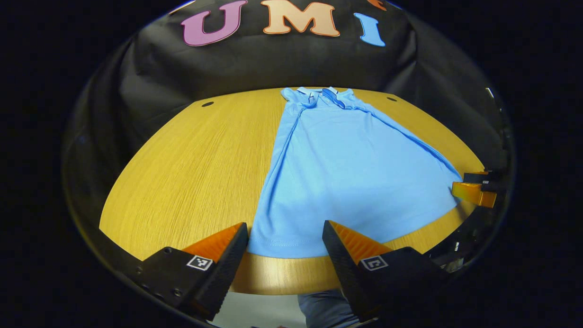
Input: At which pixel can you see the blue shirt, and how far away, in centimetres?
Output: (349, 168), 21 cm
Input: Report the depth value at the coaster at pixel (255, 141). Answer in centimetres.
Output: I can't find the coaster in this picture.
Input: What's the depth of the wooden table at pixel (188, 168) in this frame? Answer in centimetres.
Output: 22 cm
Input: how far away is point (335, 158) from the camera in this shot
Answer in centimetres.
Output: 22 cm
